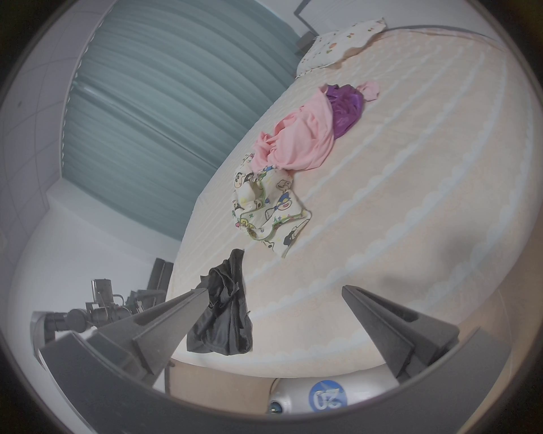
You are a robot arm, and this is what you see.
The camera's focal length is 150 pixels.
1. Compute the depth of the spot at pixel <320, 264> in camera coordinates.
Approx. 18.9 cm
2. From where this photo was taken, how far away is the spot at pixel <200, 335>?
Approx. 27.3 cm
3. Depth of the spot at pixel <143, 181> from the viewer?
Approx. 156.4 cm
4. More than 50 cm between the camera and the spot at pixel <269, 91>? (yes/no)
Yes
